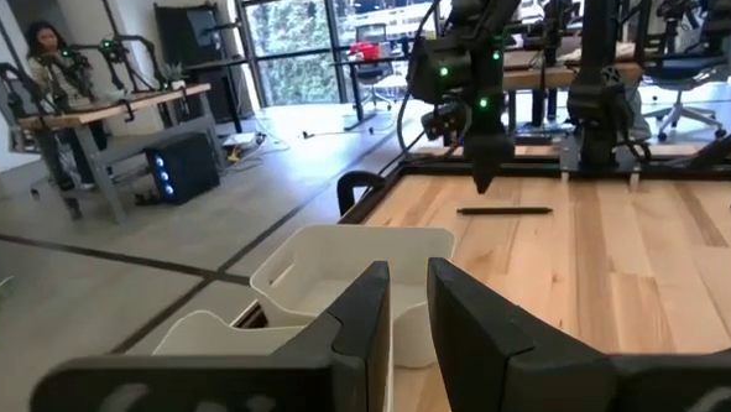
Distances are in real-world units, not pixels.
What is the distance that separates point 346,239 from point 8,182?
18.778 feet

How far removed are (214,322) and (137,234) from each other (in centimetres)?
299.9

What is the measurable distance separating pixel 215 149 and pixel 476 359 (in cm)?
403.1

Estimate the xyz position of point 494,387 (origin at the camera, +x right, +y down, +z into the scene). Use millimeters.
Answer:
(20, 29, 63)

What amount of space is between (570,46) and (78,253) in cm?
340.3

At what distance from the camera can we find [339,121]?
5.337 m

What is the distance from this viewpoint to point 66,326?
1990mm

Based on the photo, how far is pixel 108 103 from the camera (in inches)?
123.67

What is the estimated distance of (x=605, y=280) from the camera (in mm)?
457

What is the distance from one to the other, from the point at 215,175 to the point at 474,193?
3.333 meters

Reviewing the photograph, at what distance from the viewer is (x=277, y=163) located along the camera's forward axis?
162.54 inches

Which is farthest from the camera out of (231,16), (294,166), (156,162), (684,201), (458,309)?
(231,16)

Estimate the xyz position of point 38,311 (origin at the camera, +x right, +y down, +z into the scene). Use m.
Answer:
(-1.755, 0.565, 2.143)

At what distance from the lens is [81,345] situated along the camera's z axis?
1831 millimetres

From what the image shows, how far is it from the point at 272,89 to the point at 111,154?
265.4 cm

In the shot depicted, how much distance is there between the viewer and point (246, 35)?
506.1 cm

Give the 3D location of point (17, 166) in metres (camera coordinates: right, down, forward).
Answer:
(-4.037, -0.459, 4.637)

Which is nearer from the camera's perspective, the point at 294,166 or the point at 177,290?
the point at 177,290

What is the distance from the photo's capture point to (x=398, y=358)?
0.368 m

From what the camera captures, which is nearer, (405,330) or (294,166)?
(405,330)

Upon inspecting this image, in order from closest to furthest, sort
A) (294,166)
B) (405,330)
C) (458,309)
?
(458,309) → (405,330) → (294,166)

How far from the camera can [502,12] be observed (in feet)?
1.562

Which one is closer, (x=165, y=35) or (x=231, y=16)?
(x=165, y=35)
